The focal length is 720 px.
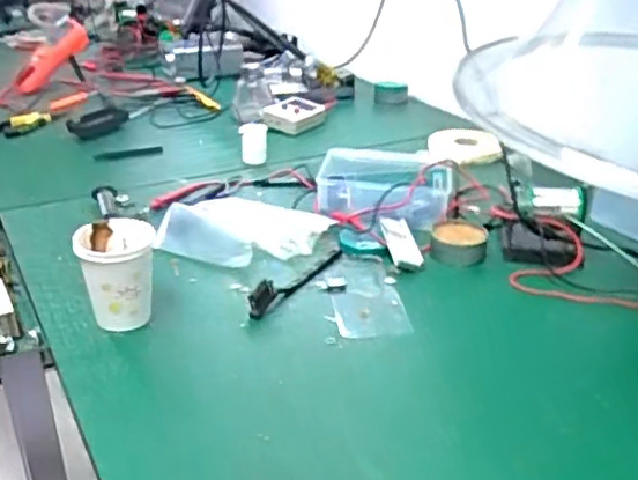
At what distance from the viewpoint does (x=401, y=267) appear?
2.615 ft

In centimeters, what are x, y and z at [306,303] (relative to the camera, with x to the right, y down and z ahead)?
(-1.3, 6.6, 74.7)

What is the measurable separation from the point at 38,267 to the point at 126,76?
844 millimetres

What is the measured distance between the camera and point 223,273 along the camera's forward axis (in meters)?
0.79

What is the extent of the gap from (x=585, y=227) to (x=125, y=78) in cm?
106.9

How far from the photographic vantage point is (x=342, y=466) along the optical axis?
1.765 ft

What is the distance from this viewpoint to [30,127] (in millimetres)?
1190

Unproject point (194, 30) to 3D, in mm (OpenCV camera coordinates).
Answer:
(-275, -460, 1611)

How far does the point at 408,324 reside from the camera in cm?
72.2

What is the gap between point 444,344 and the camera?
67.9 cm

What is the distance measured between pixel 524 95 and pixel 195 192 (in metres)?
0.62

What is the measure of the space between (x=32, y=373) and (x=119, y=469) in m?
0.33

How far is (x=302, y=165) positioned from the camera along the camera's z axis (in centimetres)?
106.0

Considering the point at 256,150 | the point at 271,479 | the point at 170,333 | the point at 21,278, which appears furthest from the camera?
the point at 256,150

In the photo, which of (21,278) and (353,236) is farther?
(353,236)

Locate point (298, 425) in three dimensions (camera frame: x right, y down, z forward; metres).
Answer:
(-0.016, 0.149, 0.571)

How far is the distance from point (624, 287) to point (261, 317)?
39.5 cm

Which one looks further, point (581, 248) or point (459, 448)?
point (581, 248)

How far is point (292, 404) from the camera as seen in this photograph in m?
0.60

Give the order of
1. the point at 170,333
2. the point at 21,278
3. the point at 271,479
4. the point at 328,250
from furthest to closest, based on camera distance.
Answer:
the point at 328,250 > the point at 21,278 > the point at 170,333 > the point at 271,479

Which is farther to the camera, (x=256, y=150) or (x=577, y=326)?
(x=256, y=150)

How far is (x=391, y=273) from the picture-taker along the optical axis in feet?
2.61

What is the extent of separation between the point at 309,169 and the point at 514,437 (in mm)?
597
